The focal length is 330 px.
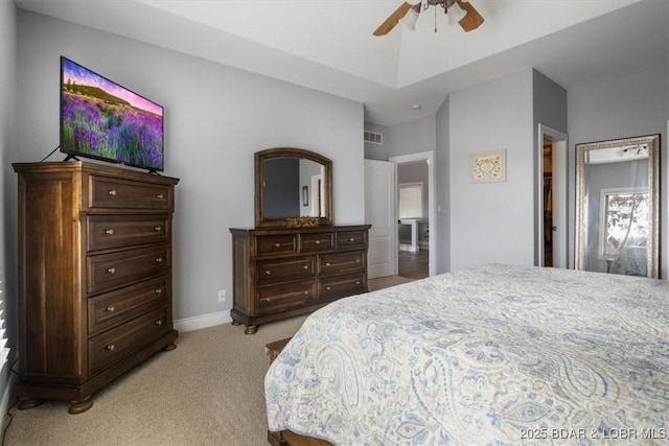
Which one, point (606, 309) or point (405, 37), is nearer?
point (606, 309)

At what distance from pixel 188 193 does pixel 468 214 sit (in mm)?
3206

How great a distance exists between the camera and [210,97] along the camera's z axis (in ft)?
10.7

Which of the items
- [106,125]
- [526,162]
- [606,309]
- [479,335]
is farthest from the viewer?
[526,162]

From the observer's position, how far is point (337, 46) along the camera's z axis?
3.31 m

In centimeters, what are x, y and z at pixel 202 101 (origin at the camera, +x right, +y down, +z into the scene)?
(-129, -118, 321)

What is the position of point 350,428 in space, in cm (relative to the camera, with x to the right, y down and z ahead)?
(5, 69, 111)

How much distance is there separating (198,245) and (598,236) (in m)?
4.52

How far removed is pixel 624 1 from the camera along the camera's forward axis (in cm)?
247

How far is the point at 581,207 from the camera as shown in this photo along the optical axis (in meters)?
4.01

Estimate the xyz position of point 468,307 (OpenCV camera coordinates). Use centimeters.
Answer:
(55, 35, 134)

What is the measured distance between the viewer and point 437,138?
503cm

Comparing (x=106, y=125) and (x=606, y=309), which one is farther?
(x=106, y=125)

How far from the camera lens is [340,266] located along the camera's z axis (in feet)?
12.1

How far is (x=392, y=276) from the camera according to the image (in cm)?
561

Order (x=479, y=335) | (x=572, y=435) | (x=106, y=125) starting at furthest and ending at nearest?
1. (x=106, y=125)
2. (x=479, y=335)
3. (x=572, y=435)

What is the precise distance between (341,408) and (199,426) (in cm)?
102

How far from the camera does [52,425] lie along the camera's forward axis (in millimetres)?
1736

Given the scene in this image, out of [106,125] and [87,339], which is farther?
[106,125]

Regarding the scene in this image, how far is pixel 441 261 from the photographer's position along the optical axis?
16.1ft

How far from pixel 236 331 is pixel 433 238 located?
3266 millimetres

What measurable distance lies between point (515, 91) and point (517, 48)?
62cm

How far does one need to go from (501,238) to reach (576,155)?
1534mm
